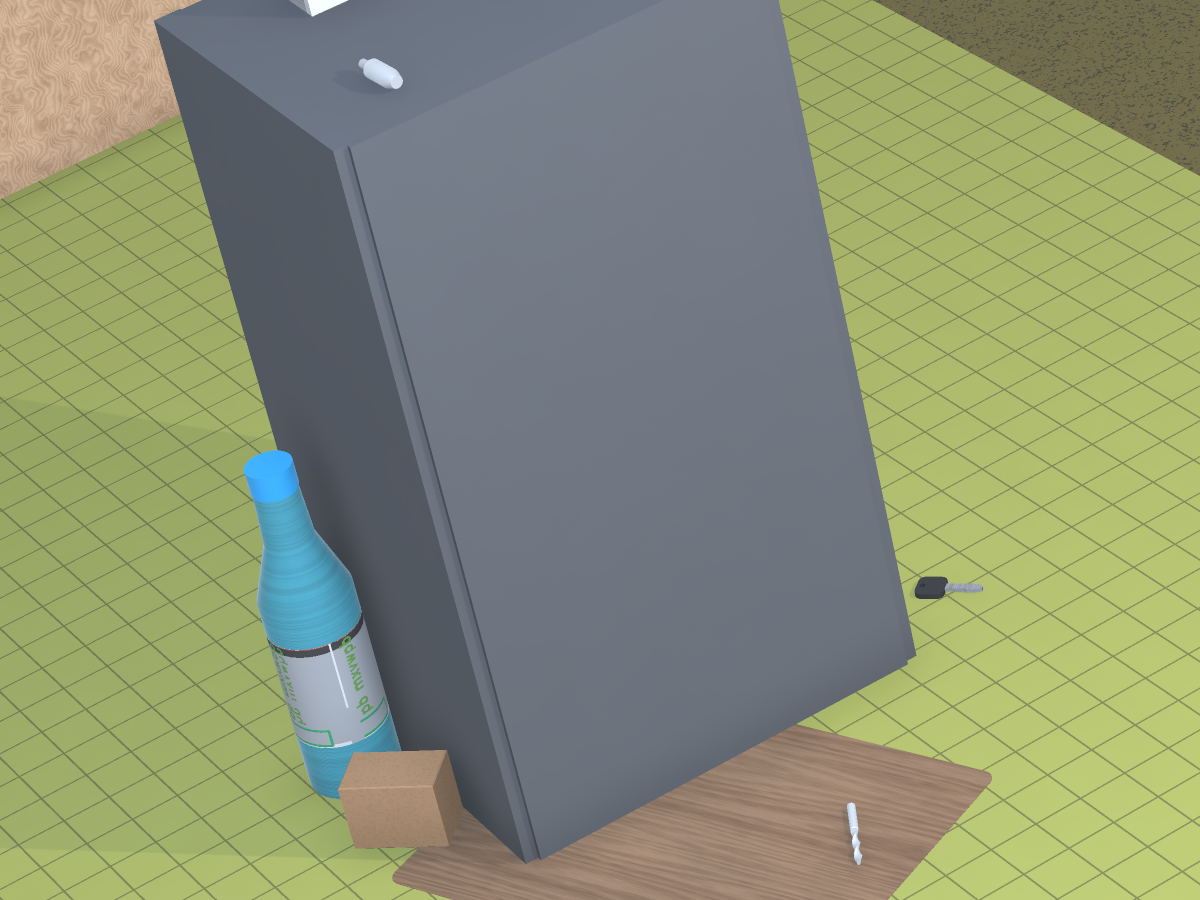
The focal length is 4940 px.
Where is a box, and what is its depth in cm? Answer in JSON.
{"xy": [400, 799], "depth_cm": 297.1}
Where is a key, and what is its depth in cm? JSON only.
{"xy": [940, 587], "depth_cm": 310.0}
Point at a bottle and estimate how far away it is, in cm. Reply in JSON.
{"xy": [315, 632], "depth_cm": 298.0}
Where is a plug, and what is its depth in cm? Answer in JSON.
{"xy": [381, 73], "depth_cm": 273.1}
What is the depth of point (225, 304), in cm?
358.7
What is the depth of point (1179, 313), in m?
3.315
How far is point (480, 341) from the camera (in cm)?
278.4
